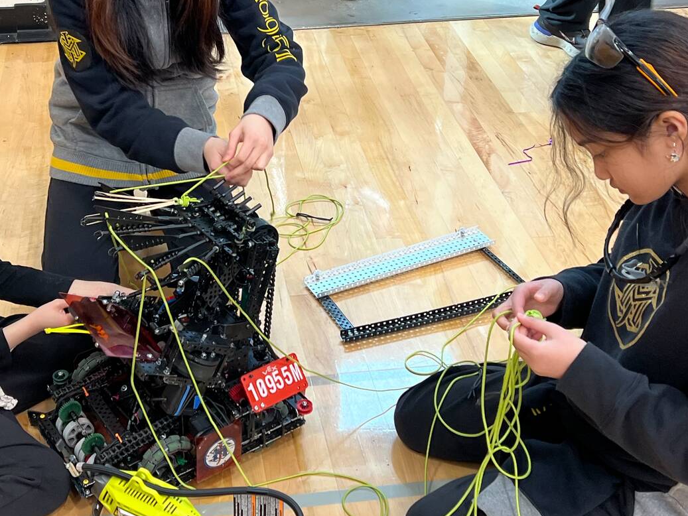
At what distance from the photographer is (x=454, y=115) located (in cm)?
293

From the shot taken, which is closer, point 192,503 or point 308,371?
point 192,503

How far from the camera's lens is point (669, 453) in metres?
1.33

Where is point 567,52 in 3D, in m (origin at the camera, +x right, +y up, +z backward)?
(0.73, 0.67, -3.32)

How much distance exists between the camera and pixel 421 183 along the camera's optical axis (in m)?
2.60

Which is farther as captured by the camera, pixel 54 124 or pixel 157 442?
pixel 54 124

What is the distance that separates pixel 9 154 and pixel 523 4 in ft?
6.41

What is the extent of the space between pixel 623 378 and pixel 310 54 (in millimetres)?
2120

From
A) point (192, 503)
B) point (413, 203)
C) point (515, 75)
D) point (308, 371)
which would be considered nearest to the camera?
point (192, 503)

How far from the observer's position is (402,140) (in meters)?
2.79

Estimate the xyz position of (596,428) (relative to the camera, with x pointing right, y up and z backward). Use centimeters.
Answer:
(38, -26, -158)

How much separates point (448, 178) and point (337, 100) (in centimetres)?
53

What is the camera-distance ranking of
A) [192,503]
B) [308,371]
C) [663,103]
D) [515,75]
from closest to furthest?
[663,103] < [192,503] < [308,371] < [515,75]

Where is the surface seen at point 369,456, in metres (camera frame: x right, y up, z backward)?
(0.04, -0.35, -1.83)

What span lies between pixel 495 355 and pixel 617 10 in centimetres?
144

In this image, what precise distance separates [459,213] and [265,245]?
3.24 feet

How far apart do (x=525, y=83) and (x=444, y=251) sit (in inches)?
39.9

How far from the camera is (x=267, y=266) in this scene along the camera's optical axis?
1.65m

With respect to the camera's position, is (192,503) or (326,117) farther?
(326,117)

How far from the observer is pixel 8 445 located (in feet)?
5.34

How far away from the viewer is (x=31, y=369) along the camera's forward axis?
6.01 feet

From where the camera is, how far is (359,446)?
1852 mm

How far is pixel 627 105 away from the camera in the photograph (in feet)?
4.14
